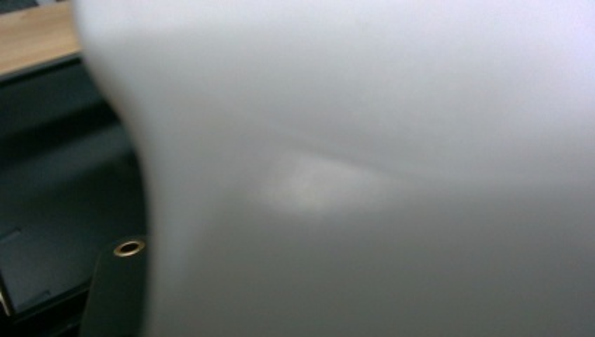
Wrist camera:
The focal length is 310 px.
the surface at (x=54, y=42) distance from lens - 0.28 meters
